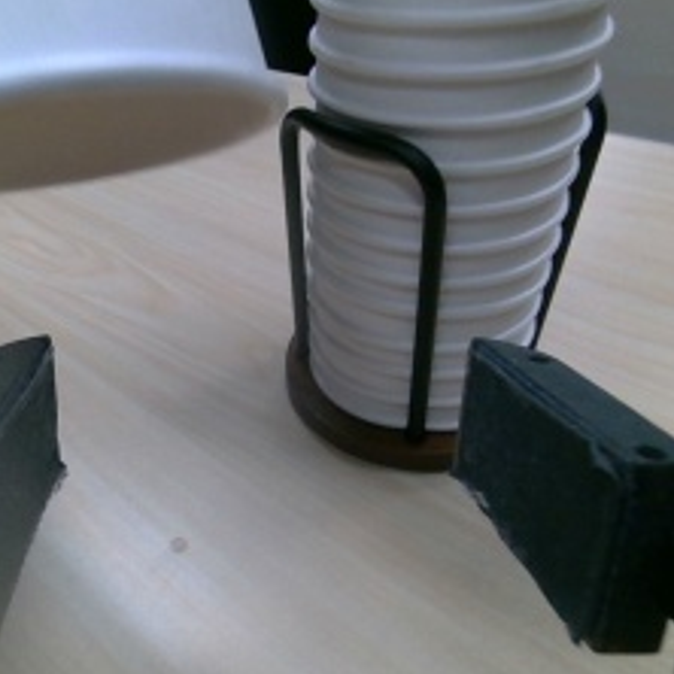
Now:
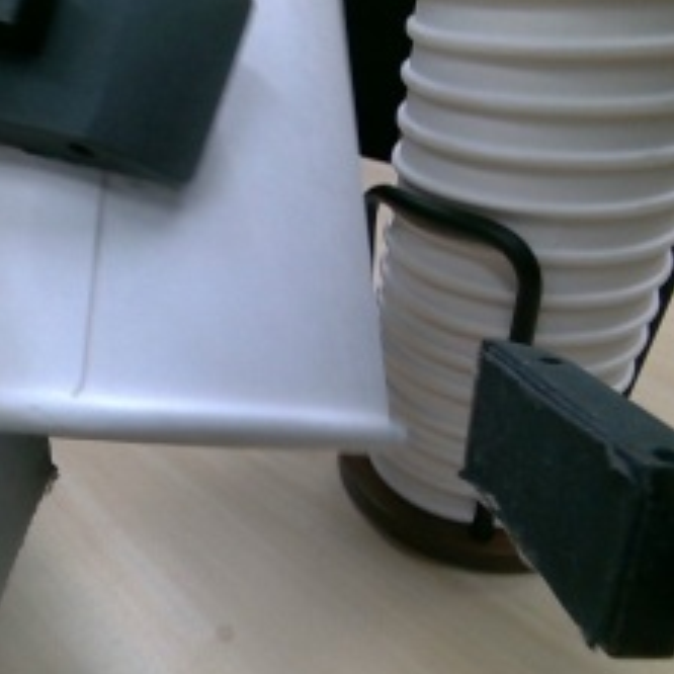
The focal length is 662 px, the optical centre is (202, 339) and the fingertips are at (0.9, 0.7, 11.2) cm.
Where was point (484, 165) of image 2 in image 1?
[387, 83]
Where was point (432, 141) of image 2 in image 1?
[340, 62]
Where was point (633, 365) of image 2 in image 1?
[549, 264]
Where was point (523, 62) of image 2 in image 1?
out of view
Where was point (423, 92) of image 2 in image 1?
[328, 13]
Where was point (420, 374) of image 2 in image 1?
[352, 294]
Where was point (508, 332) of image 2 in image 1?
[420, 245]
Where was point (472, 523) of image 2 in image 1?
[406, 428]
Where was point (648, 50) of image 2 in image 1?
out of view
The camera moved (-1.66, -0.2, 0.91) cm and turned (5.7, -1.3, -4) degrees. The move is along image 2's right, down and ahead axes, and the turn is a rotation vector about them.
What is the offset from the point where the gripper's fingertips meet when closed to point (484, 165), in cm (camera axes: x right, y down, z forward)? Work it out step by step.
Match in image 1: (387, 83)
Lens distortion: small
Corrected for the turn = (387, 83) rotated by (-5.7, 1.3, 4) degrees = (412, 168)
Shift in x = 412 − 484 = -72 px
Pixels from centre = 412 − 202 = 210 px
Depth = (focal length × move right − pixels from centre × move ahead) / shift = (662 × (-1.66) − 210 × 0.91) / (-72) = (-1098.92 − 191.1) / (-72) = -1290.02 / (-72) = 17.9 cm
Right of the camera = (x − centre x) × depth / focal length = (484 − 202) × 17.9 / 662 = 7.6 cm
Down from the camera = (y − centre y) × depth / focal length = (165 − 339) × 17.9 / 662 = -4.7 cm
From the fingertips = (right, down, depth) − fingertips = (7.6, -4.7, 17.9) − (0.9, 0.7, 11.2) = (6.7, -5.4, 6.7) cm
Between the fingers? no
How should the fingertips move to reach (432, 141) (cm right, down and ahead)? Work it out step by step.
Match in image 1: (340, 62)
Lens distortion: small
Corrected for the turn = (340, 62) rotated by (-5.7, 1.3, 4) degrees = (367, 146)
Shift in x = 367 − 432 = -65 px
Pixels from centre = 367 − 202 = 165 px
Depth = (focal length × move right − pixels from centre × move ahead) / shift = (662 × (-1.66) − 165 × 0.91) / (-65) = (-1098.92 − 150.15) / (-65) = -1249.07 / (-65) = 19.2 cm
Right of the camera = (x − centre x) × depth / focal length = (432 − 202) × 19.2 / 662 = 6.7 cm
Down from the camera = (y − centre y) × depth / focal length = (141 − 339) × 19.2 / 662 = -5.7 cm
From the fingertips = (right, down, depth) − fingertips = (6.7, -5.7, 19.2) − (0.9, 0.7, 11.2) = (5.8, -6.4, 8.0) cm
Between the fingers? no
